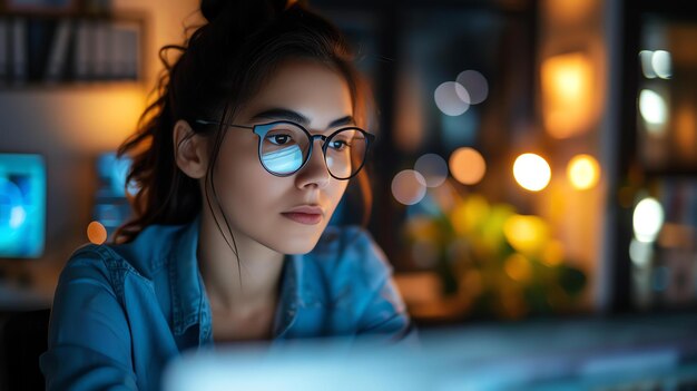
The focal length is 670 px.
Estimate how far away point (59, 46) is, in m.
3.578
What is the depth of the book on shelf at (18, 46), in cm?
354.9
